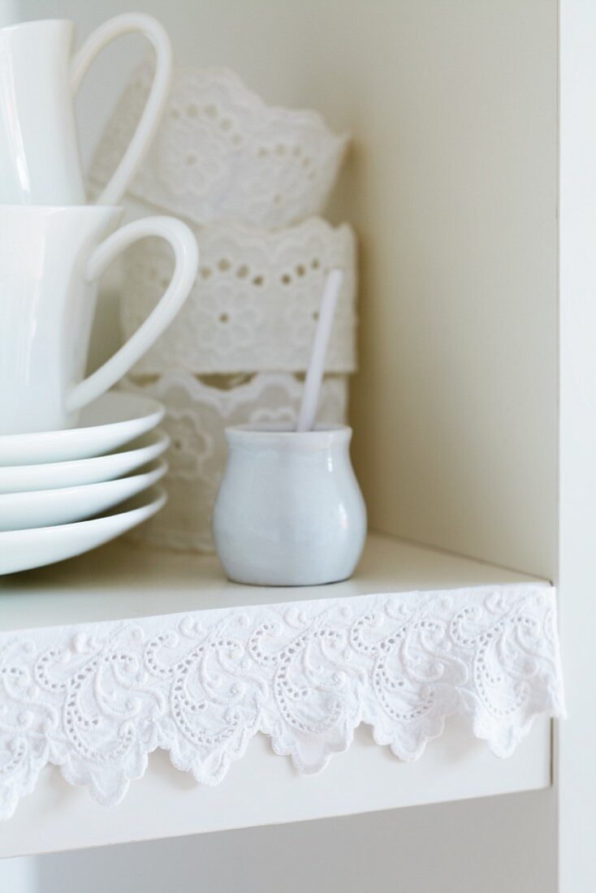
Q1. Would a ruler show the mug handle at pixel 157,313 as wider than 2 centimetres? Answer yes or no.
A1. yes

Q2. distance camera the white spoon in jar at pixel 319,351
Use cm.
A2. 66.2 centimetres

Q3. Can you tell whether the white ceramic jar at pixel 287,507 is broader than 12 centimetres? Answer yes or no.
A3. no

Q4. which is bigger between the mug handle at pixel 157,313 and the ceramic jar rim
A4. the mug handle

